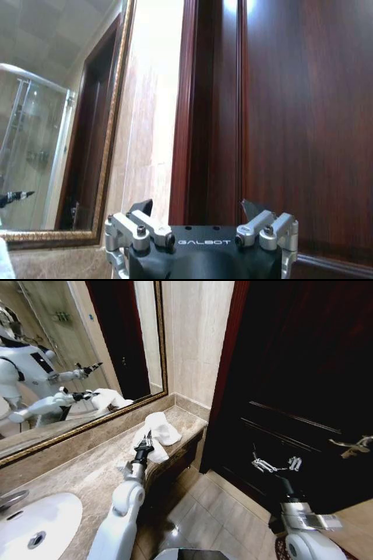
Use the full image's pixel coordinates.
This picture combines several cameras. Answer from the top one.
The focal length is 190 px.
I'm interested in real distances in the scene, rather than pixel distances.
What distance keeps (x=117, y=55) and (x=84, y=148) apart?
988mm

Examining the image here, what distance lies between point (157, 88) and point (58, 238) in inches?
24.12

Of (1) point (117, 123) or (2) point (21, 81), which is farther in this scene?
(2) point (21, 81)

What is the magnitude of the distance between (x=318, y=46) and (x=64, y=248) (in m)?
1.007

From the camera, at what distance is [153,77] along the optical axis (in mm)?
947

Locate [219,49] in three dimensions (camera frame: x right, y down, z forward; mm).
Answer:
(132, -291, 787)

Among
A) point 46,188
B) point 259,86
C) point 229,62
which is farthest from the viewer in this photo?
point 46,188

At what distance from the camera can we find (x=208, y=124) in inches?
29.01

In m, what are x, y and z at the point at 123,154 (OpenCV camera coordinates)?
(-0.335, 0.048, 0.984)

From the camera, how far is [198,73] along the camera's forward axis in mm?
737

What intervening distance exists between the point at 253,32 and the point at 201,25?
22.0 cm

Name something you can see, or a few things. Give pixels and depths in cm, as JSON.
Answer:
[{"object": "dark door", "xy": [290, 116], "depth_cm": 53.2}]

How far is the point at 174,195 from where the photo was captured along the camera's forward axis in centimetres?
64.4

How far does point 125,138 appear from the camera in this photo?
1.003m

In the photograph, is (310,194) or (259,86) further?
(259,86)

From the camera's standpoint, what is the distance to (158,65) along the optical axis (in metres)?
0.930

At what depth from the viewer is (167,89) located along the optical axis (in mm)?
838

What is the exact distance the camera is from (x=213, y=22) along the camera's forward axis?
32.94 inches
